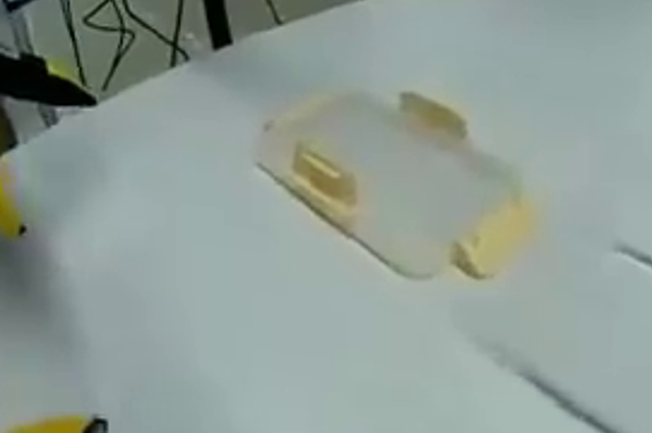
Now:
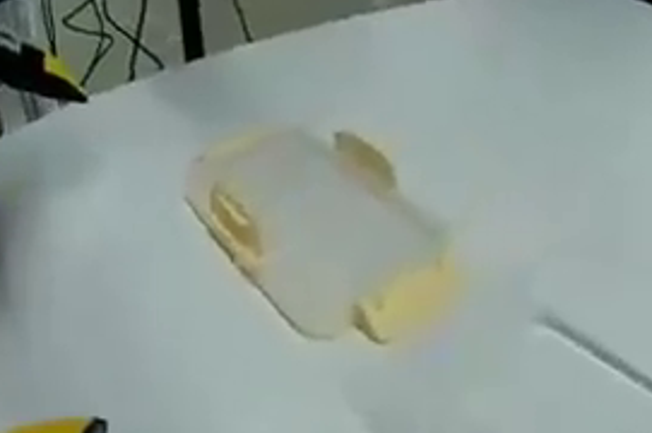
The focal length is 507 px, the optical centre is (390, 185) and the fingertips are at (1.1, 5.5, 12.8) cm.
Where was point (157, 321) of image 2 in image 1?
[255, 277]
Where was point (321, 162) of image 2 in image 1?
[389, 122]
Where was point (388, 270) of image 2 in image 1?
[474, 211]
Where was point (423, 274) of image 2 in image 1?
[505, 213]
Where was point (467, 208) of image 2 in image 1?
[531, 155]
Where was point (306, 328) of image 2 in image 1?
[407, 269]
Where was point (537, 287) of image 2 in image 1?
[606, 221]
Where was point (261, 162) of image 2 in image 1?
[334, 123]
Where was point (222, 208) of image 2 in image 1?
[309, 165]
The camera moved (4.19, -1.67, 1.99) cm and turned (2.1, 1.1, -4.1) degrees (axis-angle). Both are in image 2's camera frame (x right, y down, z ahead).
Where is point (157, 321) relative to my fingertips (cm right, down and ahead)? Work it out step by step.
In image 1: (255, 277)
Lens distortion: too large to triangulate
Depth by eye ≈ 24.3 cm
Right of the camera ≈ -12.4 cm
Down from the camera ≈ 7.2 cm
From the fingertips = (right, down, depth) - fingertips = (-12.4, 7.2, 24.3) - (1.1, 5.5, 12.8) = (-13.5, 1.7, 11.5) cm
Between the fingers? no
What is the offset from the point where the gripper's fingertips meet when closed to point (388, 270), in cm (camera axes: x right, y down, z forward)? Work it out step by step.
In image 1: (474, 211)
Lens distortion: small
Corrected for the turn = (474, 211) rotated by (-2.1, -1.1, 4.1) degrees = (462, 235)
Parallax in x = 462 - 388 = 74 px
Pixels from centre = 462 - 390 = 72 px
Depth = (focal length * move right - pixels from centre * move ahead) / parallax = (507 * 4.19 - 72 * 1.99) / 74 = (2124.33 - 143.28) / 74 = 1981.05 / 74 = 26.8 cm
Right of the camera = (x - centre x) * depth / focal length = (388 - 390) * 26.8 / 507 = -0.1 cm
Down from the camera = (y - centre y) * depth / focal length = (270 - 185) * 26.8 / 507 = 4.5 cm
From the fingertips = (right, down, depth) - fingertips = (-0.1, 4.5, 26.8) - (1.1, 5.5, 12.8) = (-1.2, -1.0, 14.0) cm
Between the fingers? no
